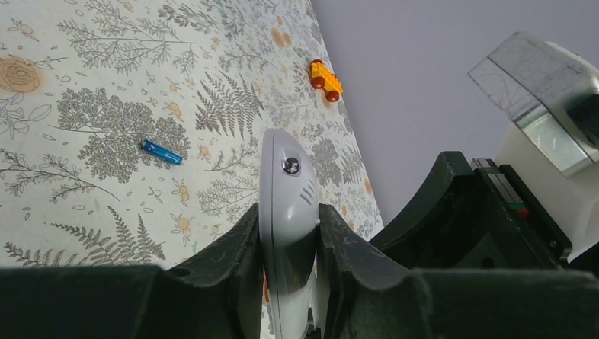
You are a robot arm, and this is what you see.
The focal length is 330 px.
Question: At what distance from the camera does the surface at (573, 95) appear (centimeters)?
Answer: 9.2 cm

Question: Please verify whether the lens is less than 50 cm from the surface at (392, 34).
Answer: No

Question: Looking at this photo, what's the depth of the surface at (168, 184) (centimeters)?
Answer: 33.4 cm

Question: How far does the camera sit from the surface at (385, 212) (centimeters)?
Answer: 85.4 cm

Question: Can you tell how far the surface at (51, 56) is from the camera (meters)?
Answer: 0.273 m

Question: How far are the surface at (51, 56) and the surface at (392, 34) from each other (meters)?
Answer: 0.708 m

